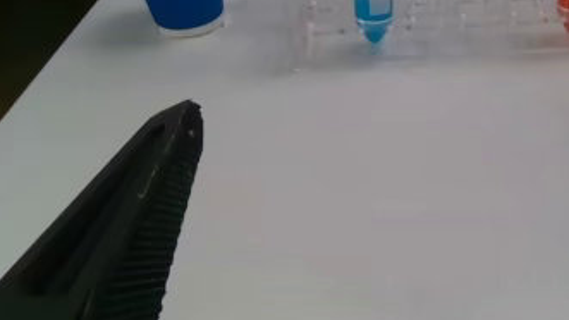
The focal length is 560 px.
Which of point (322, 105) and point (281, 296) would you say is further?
point (322, 105)

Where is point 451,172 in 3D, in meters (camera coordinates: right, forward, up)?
(0.097, 0.314, -0.008)

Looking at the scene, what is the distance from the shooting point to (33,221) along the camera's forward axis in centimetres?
33.8

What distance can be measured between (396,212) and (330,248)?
4.2 cm

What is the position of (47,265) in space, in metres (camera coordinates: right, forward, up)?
(-0.032, 0.082, -0.014)

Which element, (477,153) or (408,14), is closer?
(477,153)

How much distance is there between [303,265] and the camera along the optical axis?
0.283 m

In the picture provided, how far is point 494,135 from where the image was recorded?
0.332 metres

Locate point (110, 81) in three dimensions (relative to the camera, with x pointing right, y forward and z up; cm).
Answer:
(-12.9, 44.0, 6.0)

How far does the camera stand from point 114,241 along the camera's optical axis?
84 mm

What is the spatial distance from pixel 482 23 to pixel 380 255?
204mm

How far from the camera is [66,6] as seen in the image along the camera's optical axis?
2353 mm

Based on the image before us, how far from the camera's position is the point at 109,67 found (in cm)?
45.6

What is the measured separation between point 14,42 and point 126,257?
7.766 ft

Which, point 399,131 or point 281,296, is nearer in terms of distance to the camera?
point 281,296

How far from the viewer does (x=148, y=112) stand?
0.402 m

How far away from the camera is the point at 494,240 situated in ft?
0.897

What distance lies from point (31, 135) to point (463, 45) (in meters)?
0.310

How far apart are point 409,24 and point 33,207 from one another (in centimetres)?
27.1

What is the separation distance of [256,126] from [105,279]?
296mm

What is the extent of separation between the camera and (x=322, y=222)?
30.2cm

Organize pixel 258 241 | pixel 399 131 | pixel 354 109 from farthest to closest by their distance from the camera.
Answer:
1. pixel 354 109
2. pixel 399 131
3. pixel 258 241

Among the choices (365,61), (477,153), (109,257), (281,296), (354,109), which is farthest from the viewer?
(365,61)
